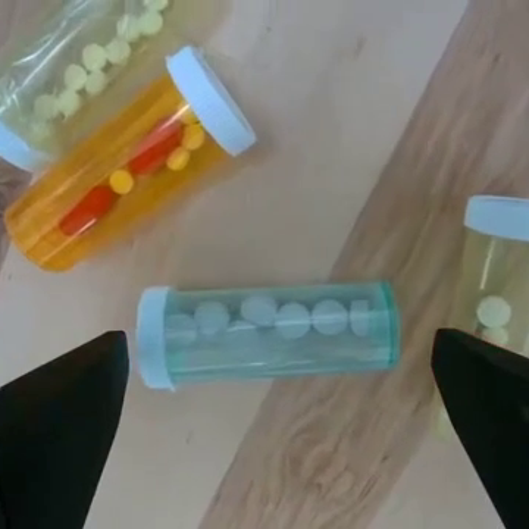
**Question:** Is the fingertip distance to the orange bottle at x=128, y=174 shorter than 5.6 in? (yes/no)
**Answer:** yes

**Question:** how far forward must the claw go to be level with the green bottle at x=268, y=334
**Answer:** 0.4 in

